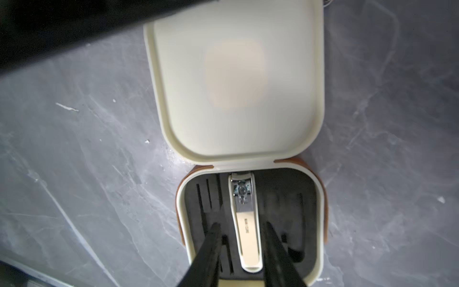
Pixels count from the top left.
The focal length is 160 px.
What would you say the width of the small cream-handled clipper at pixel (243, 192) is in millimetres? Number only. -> 19
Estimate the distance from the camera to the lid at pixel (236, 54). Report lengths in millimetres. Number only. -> 109
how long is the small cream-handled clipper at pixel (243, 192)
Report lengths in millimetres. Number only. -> 78
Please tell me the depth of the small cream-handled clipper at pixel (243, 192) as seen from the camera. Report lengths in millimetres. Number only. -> 118
